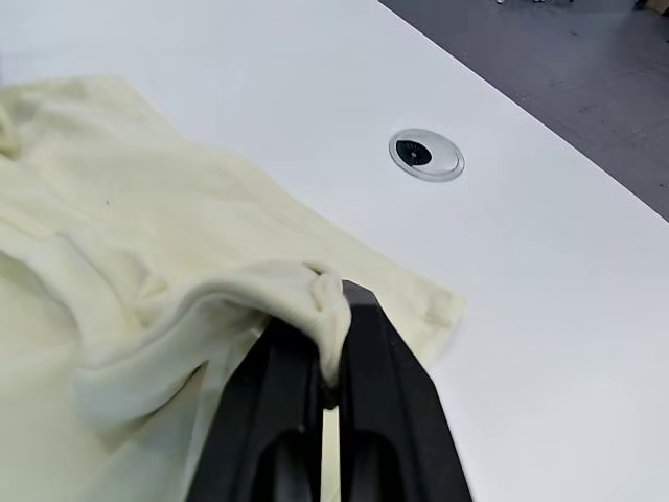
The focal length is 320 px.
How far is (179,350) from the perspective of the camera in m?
0.10

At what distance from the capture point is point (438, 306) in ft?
0.60

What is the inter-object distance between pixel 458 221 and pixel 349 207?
0.08m

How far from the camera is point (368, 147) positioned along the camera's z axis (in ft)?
0.84

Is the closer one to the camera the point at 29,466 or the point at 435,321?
the point at 29,466

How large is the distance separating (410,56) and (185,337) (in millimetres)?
389

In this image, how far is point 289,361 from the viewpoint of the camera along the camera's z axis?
0.197ft

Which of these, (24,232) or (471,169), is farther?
(471,169)

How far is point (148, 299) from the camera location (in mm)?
143

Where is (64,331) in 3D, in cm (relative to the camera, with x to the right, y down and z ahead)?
(-11.5, 2.7, 13.5)

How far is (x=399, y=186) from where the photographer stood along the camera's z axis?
0.780 ft

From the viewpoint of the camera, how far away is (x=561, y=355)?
18.2 cm

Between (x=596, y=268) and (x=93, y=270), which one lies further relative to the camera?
(x=596, y=268)

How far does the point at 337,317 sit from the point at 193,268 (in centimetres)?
12.1

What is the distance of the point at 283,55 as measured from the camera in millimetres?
310

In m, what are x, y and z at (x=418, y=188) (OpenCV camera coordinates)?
(0.064, -0.060, 0.240)
